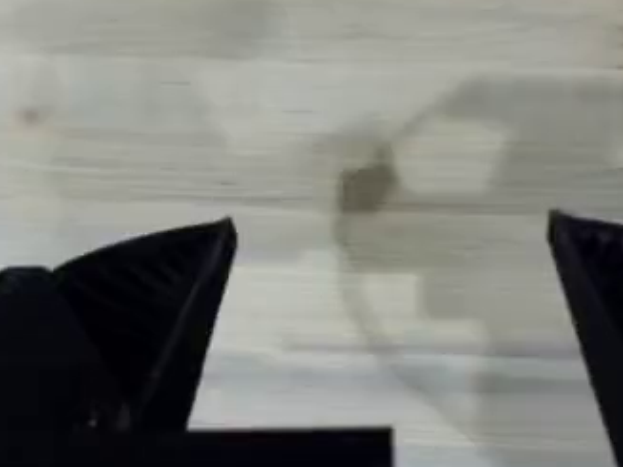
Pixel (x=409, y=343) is 0.0 centimetres above the work surface.
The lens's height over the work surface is 43.3 centimetres.
